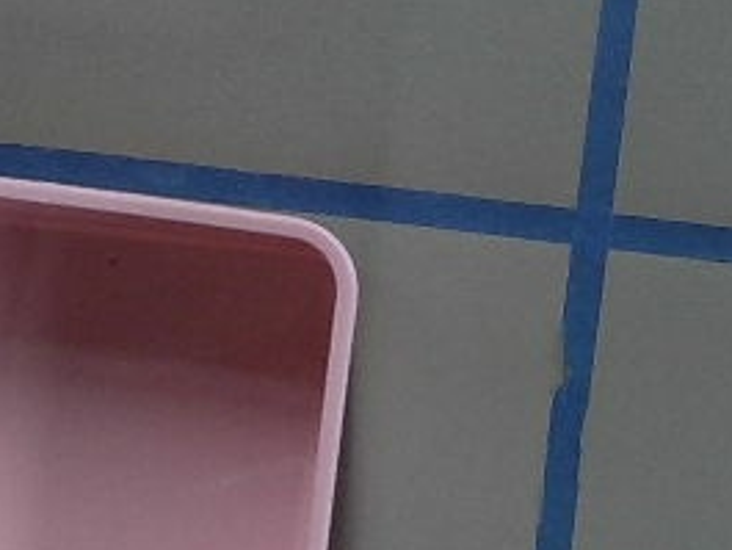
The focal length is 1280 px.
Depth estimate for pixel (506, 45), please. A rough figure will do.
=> 36 centimetres.
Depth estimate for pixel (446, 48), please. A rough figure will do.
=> 36 centimetres.
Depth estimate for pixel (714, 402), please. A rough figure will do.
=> 36 centimetres.
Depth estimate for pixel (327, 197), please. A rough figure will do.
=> 37 centimetres.
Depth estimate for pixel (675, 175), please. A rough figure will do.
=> 36 centimetres.
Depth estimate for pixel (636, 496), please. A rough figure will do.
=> 36 centimetres.
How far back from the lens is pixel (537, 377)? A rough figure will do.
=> 36 centimetres.
